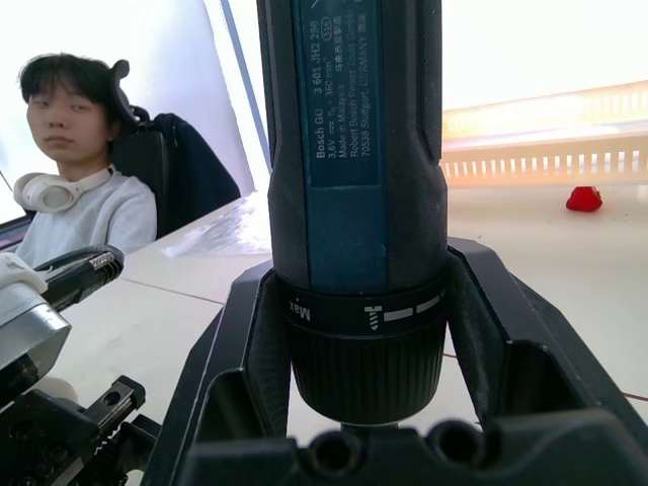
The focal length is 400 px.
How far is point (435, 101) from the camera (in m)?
0.071
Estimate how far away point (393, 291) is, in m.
0.074
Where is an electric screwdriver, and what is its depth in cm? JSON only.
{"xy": [358, 192], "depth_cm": 7.0}
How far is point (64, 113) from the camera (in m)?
0.831
